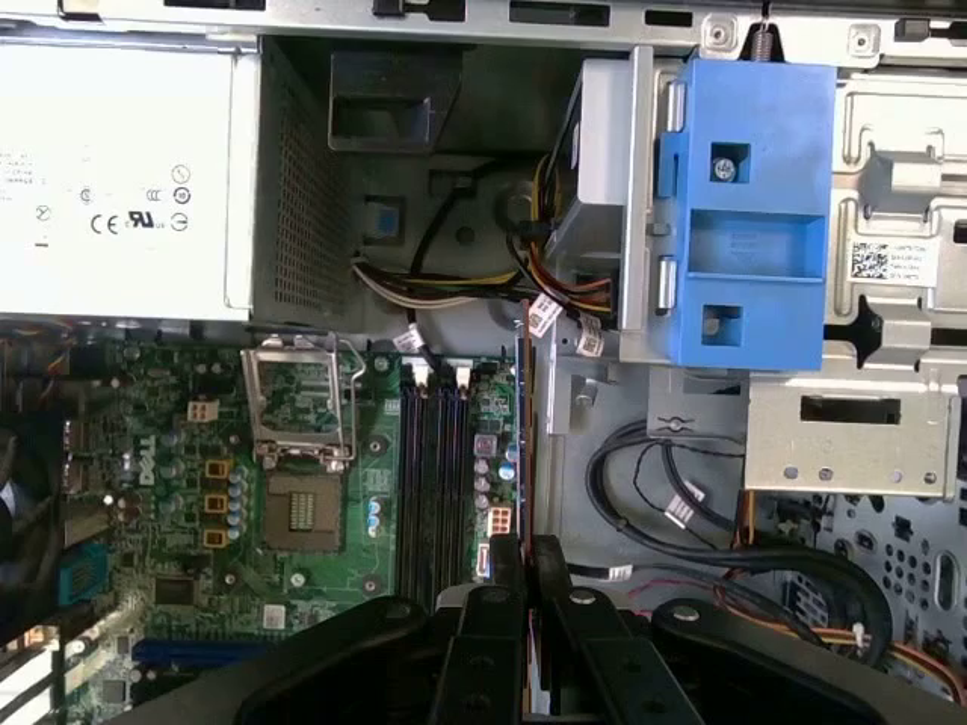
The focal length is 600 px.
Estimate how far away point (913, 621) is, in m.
0.238
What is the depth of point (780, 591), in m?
0.329
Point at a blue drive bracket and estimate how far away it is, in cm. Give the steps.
Location: (747, 169)
Endpoints: (735, 368), (751, 62)
Apparent size = sqrt((751 - 735)**2 + (368 - 62)**2) = 306 px
Actual size ~ 8.1 cm
Depth = focal length * actual size / apparent size = 600 * 8.1 / 306 = 15.9 cm
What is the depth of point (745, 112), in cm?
15.7
